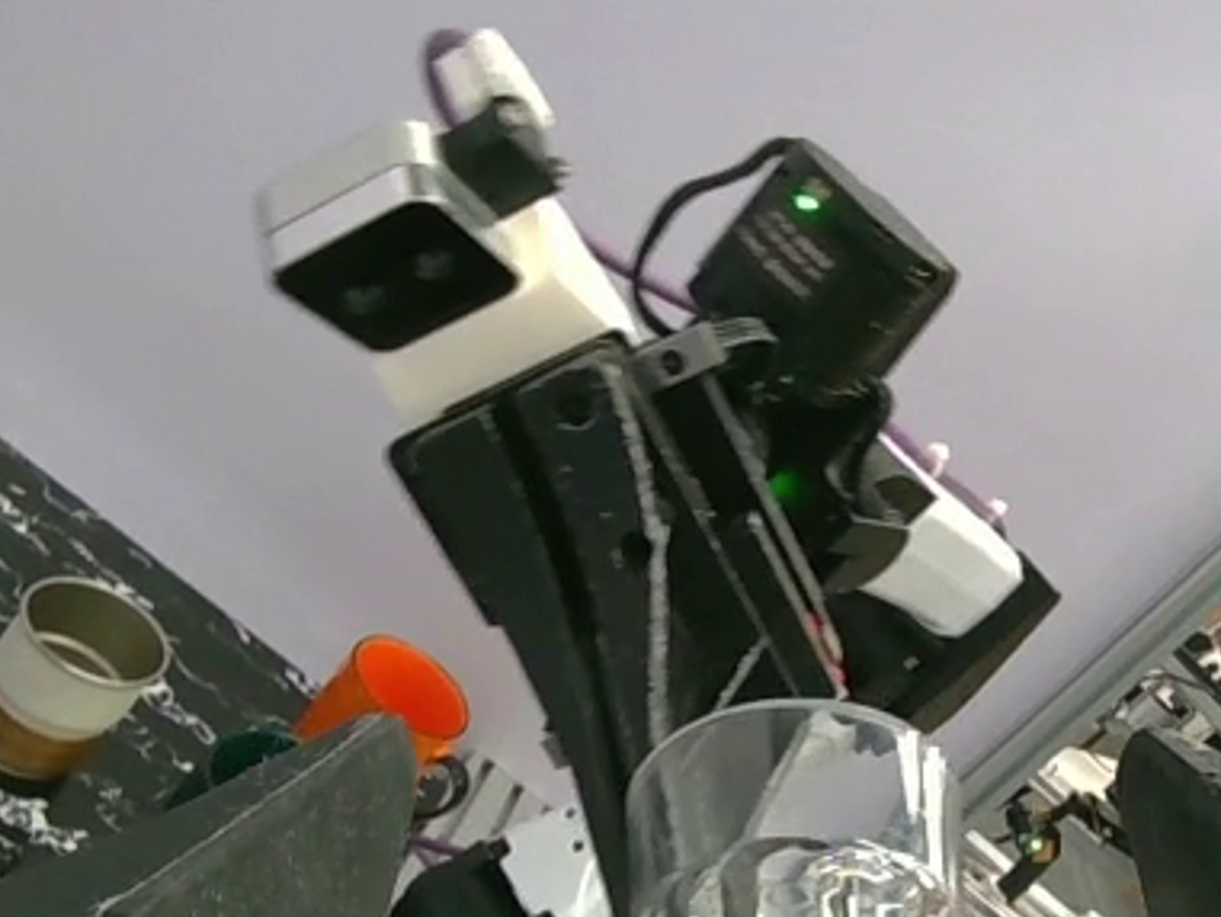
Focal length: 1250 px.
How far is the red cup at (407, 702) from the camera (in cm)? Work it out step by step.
Actual size ~ 9.2 cm
Edge pixels: (325, 683), (466, 717)
Size in the image = sqrt((466 - 325)**2 + (717 - 683)**2) = 145 px
Depth = focal length * actual size / size in the image = 1250 * 9.2 / 145 = 79.3 cm
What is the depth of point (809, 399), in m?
0.359
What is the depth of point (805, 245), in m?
0.338
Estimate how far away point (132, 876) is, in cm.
9.1
